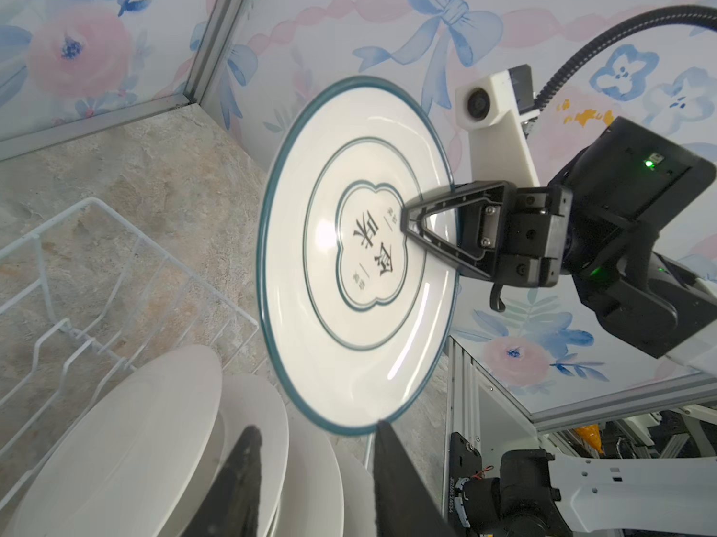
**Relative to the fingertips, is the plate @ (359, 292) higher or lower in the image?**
Higher.

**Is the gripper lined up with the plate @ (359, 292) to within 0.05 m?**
Yes.

